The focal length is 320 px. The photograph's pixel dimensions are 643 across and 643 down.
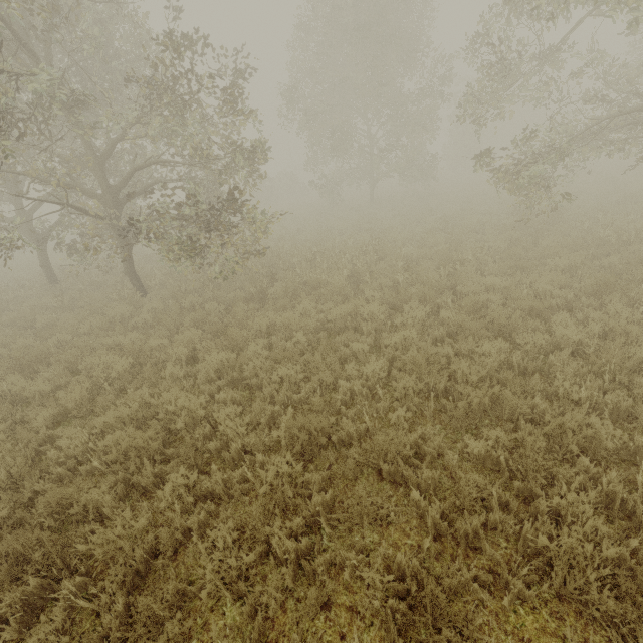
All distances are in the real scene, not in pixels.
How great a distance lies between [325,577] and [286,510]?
1001 mm

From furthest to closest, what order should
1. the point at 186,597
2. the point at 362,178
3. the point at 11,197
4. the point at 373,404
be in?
the point at 362,178 > the point at 11,197 > the point at 373,404 > the point at 186,597

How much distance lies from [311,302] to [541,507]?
6068 millimetres

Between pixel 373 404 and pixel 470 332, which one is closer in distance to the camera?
pixel 373 404

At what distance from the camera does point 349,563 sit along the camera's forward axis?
3.18m

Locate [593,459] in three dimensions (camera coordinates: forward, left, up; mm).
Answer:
(3938, -3328, -1692)

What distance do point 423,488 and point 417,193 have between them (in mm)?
22207

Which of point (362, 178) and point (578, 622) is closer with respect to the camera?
point (578, 622)

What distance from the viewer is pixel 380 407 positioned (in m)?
5.07

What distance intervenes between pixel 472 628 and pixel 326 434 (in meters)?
2.72

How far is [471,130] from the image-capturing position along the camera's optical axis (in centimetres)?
2744

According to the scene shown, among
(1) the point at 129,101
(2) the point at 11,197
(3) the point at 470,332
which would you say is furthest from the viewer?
(2) the point at 11,197

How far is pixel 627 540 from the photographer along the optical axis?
10.4 feet

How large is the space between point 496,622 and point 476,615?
305 mm

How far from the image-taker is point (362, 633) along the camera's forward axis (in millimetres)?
2840

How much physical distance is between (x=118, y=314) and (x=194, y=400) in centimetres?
604

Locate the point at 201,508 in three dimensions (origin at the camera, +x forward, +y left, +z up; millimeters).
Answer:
(3996, 1492, -2329)

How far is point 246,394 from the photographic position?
6125 millimetres

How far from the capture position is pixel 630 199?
1315 cm

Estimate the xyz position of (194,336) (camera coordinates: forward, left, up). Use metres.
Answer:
(7.52, 2.97, -0.34)

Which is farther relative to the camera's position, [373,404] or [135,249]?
[135,249]

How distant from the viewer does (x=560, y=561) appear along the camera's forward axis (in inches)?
109

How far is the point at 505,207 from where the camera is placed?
15.6 m
